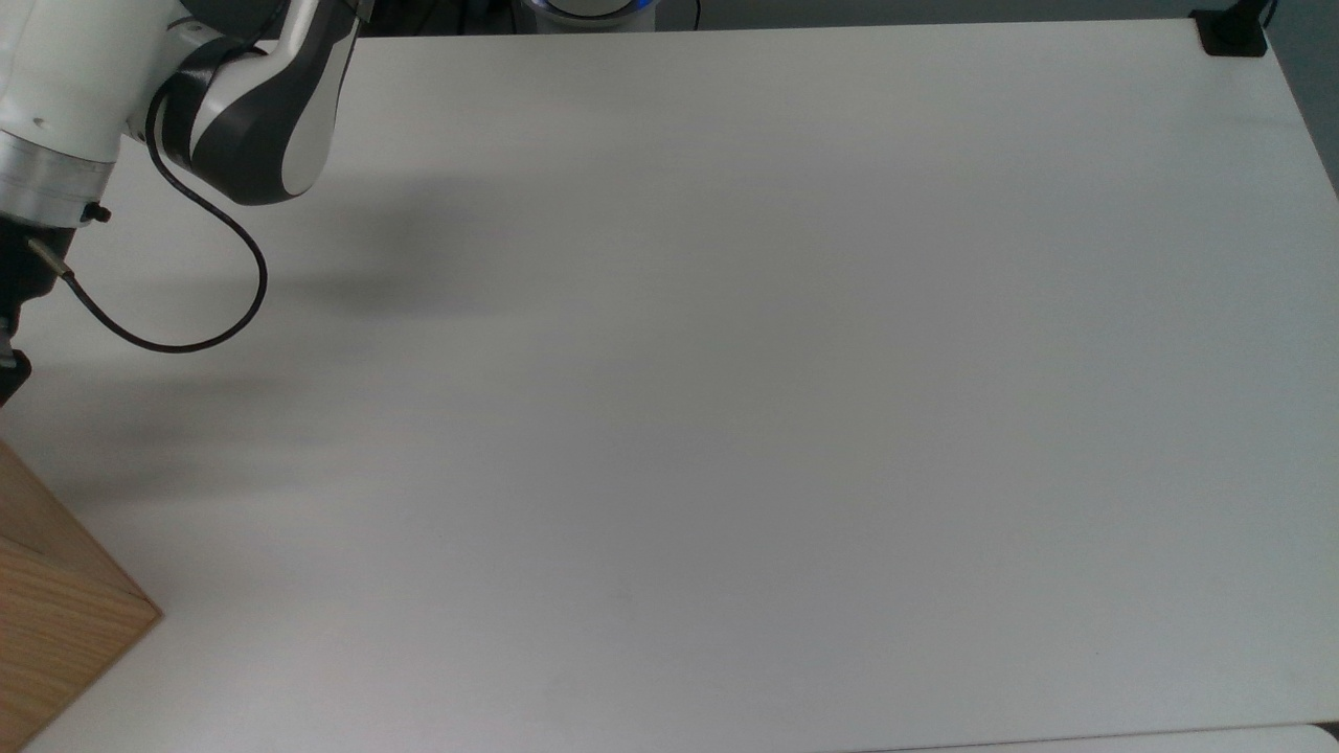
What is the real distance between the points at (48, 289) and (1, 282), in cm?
3.5
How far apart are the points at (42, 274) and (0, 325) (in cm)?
4.0
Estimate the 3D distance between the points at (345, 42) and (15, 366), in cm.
30.2
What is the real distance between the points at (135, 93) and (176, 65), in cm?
4.6
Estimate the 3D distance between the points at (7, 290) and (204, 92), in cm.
17.3
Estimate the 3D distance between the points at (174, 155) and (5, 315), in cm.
14.9
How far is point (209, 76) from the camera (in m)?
0.61
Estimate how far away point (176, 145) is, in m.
0.63
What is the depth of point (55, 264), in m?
0.60
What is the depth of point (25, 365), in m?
0.59
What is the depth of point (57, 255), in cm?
60.0
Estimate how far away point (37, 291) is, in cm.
59.7
